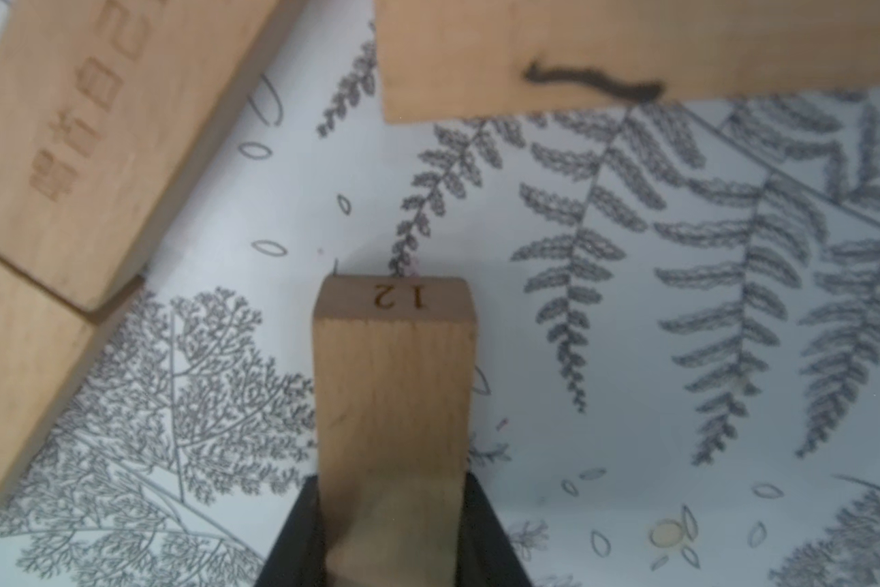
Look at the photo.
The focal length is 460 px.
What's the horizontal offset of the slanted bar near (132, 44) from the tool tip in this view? left: 1.2 inches
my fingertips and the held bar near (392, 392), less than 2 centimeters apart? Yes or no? no
